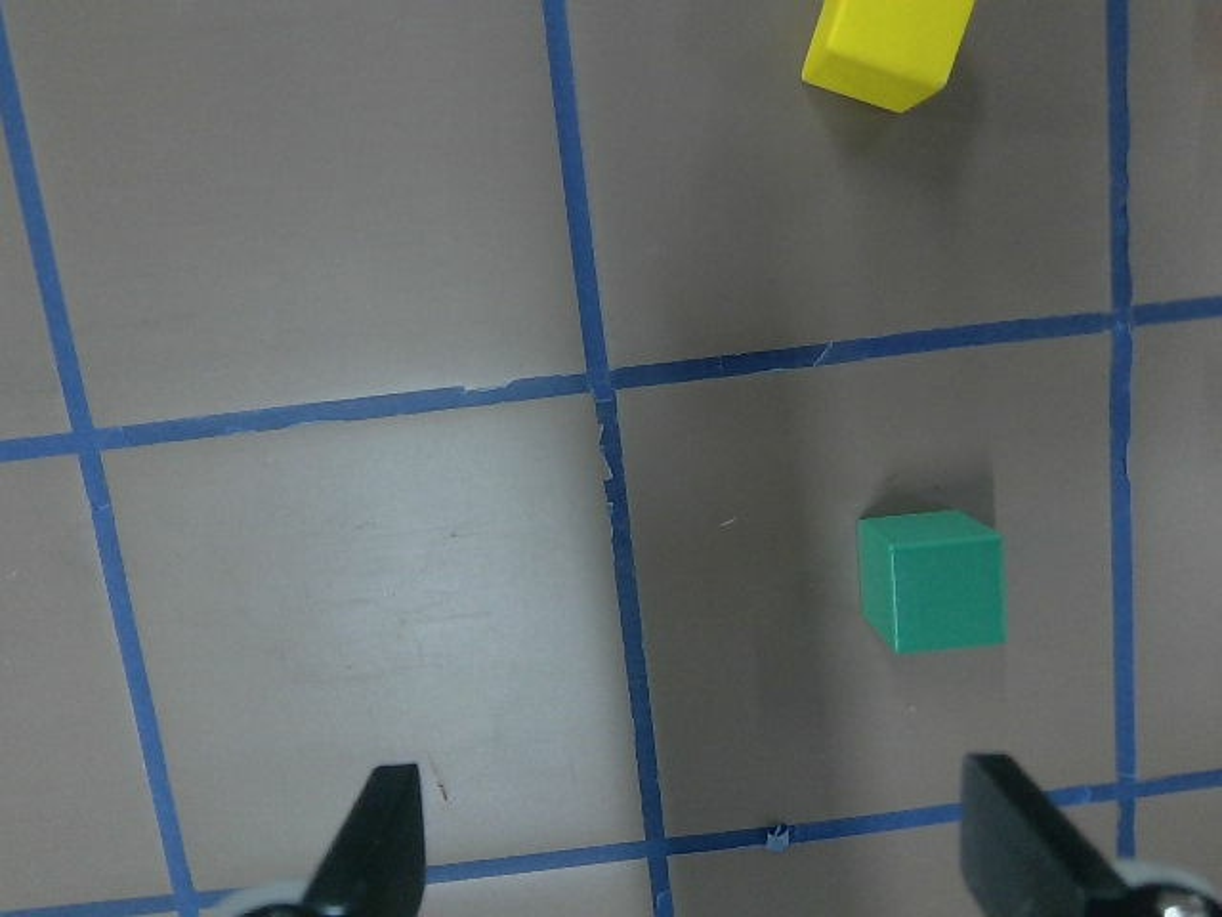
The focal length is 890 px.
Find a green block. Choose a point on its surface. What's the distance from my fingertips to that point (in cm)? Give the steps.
Where the fingertips would meet: at (684, 779), depth ~ 16.0 cm
Green block: at (930, 564), depth ~ 37.6 cm
Forward = object depth - fingertip depth = 37.6 - 16.0 = 21.6 cm
Right of the fingertips ~ 12.1 cm
Down from the fingertips ~ -1.4 cm
Total distance = sqrt(forward**2 + right**2 + down**2) = sqrt(21.6**2 + 12.1**2 + (-1.4)**2) = 24.8 cm
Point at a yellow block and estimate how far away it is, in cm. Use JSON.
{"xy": [881, 52], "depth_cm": 34.0}
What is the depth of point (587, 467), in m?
0.417
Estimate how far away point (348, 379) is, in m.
0.407
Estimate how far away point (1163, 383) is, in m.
0.416
